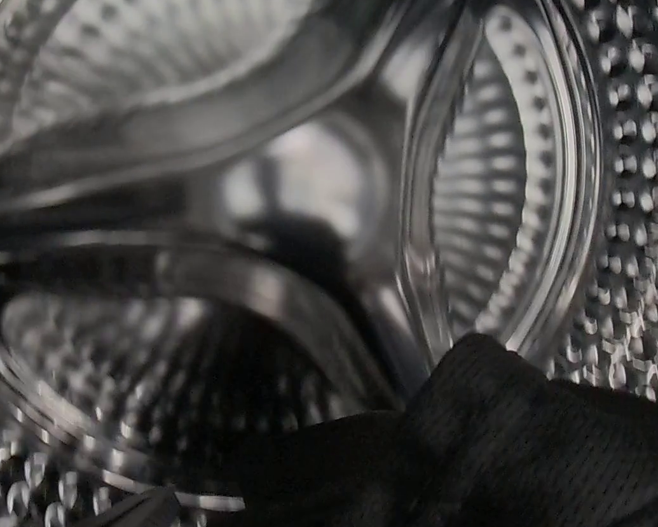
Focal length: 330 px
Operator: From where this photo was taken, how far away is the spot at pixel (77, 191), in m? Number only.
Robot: 0.145
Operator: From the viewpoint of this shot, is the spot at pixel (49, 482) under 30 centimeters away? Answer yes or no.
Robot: Yes.
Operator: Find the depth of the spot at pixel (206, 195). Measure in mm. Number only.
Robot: 156
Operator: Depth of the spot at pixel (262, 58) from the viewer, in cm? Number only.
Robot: 15.0
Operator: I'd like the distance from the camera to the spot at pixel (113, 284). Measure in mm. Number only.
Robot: 165
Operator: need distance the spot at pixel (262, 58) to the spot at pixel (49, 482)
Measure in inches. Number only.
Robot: 10.8
